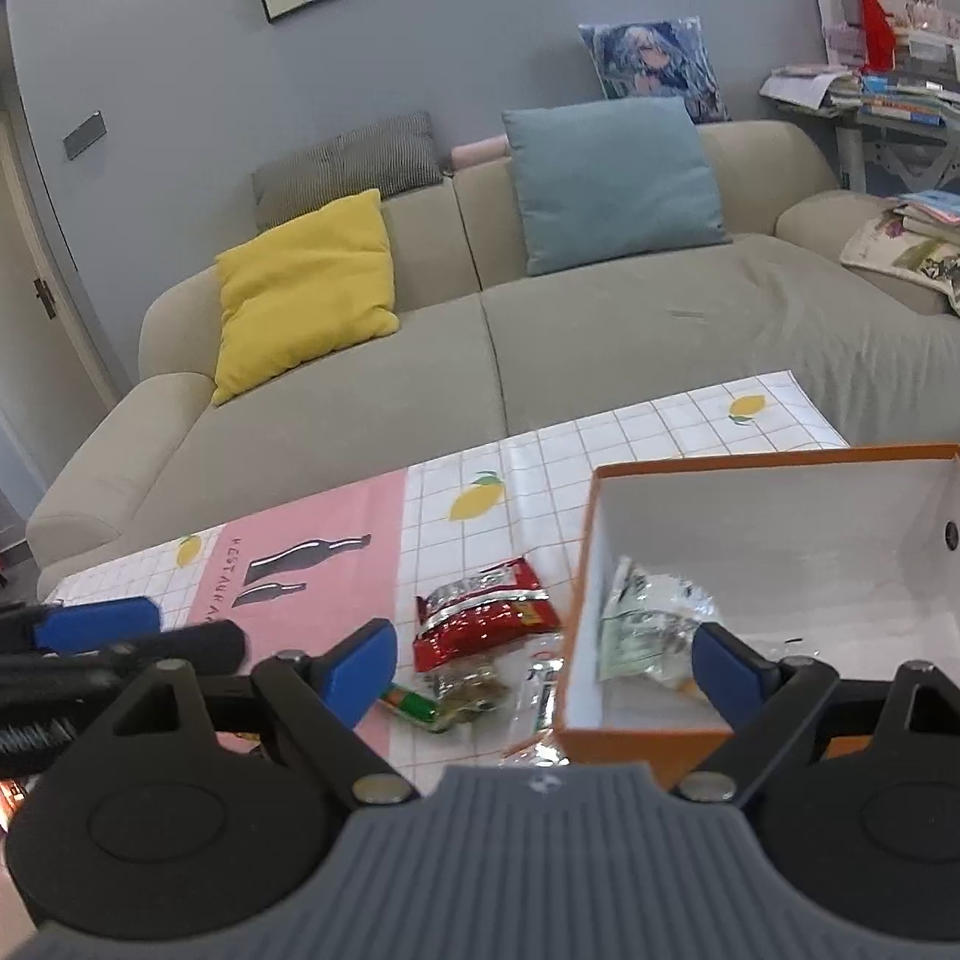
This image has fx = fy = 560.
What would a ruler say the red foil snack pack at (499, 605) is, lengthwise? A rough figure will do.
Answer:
about 4 inches
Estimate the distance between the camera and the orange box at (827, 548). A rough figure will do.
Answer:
about 16 inches
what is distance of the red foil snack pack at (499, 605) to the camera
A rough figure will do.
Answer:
about 17 inches
